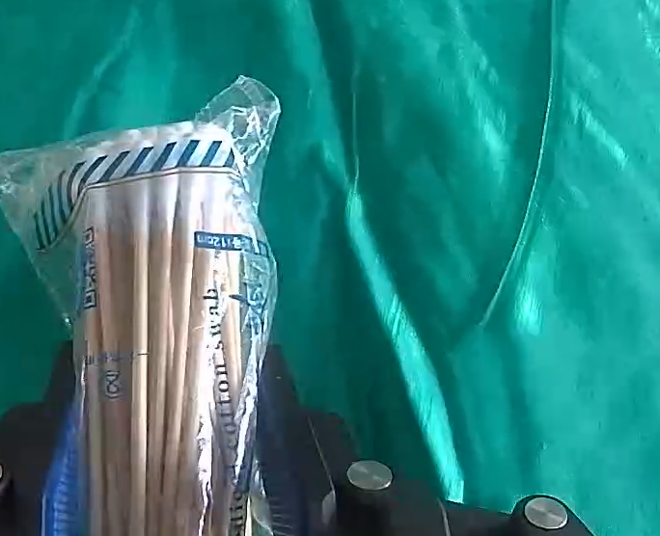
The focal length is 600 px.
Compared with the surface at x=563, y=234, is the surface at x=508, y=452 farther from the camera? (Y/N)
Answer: N
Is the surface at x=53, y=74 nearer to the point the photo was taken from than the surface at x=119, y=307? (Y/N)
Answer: N
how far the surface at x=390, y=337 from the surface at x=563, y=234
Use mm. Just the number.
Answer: 64
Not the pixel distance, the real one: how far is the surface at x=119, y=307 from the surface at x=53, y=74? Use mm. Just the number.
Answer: 118
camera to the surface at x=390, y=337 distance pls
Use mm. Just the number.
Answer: 153
